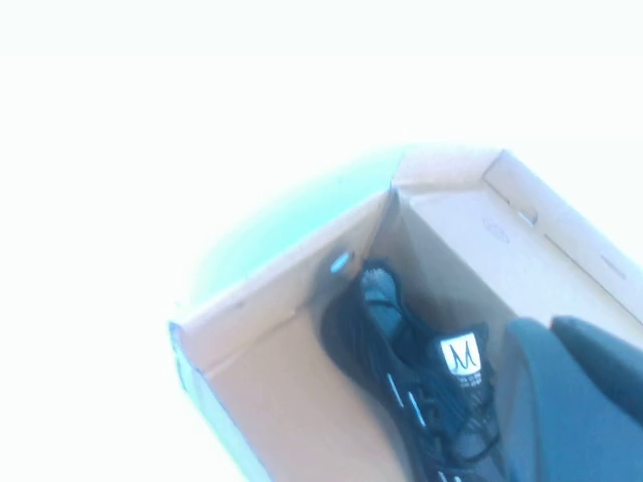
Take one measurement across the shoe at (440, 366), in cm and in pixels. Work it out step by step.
True span ≈ 10.4 cm
Edge pixels: (384, 406), (488, 333)
Apparent span = √((488 - 384)² + (406 - 333)²) = 127 px
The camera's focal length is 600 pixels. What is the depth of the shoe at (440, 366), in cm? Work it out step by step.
Distance = focal length × true span / apparent span = 600 × 10.4 / 127 = 49.1 cm
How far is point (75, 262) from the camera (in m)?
0.573
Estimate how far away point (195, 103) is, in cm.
69.6
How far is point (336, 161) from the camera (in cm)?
67.8
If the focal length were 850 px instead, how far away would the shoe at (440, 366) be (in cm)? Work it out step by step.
Distance = focal length × true span / apparent span = 850 × 10.4 / 127 = 69.6 cm
